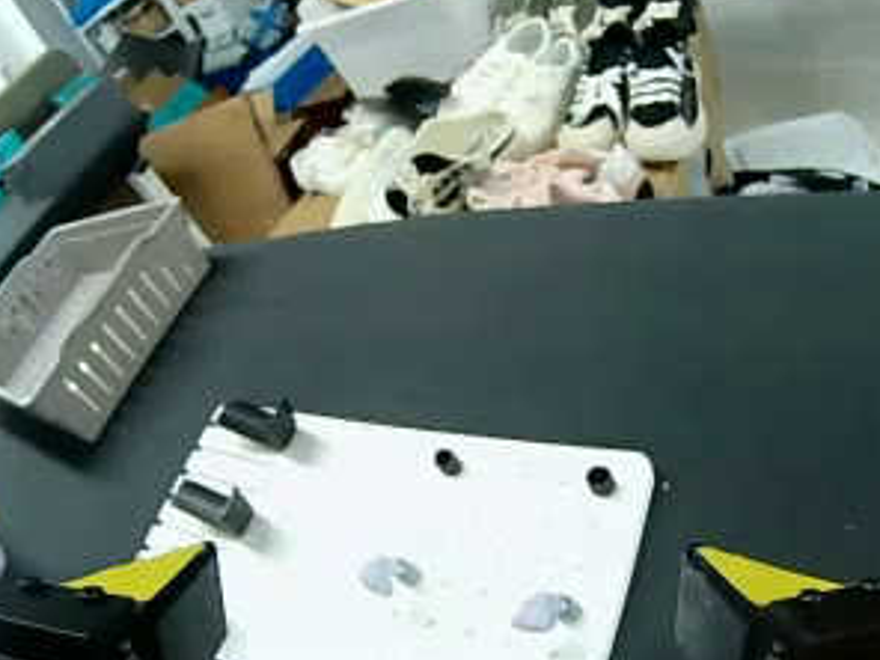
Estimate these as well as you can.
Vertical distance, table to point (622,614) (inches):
0.0
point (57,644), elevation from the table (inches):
8.6
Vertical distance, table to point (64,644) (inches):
8.6
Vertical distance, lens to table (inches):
10.4
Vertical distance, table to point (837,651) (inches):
7.2
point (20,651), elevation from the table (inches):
8.7
